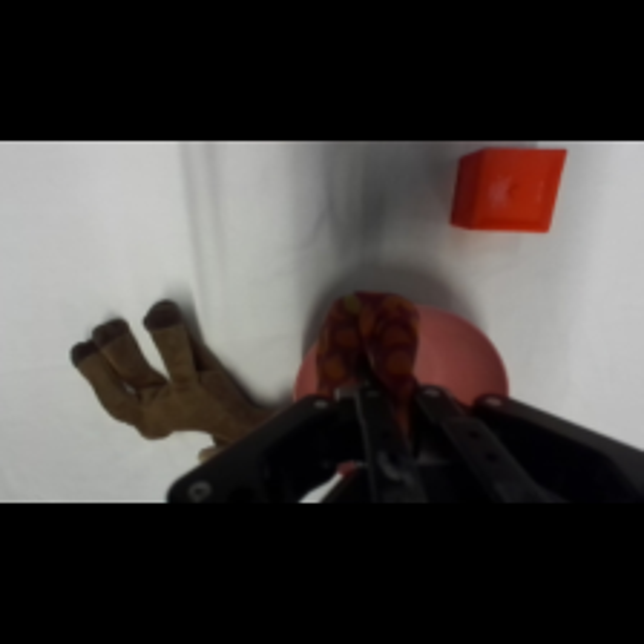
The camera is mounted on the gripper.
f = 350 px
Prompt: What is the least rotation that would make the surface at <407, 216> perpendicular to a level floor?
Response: 90°

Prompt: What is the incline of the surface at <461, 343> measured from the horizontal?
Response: 58°

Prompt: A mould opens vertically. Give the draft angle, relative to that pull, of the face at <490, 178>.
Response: 88°

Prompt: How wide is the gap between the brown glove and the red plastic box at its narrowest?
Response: 23.2 centimeters

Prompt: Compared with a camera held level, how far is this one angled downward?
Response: 73°

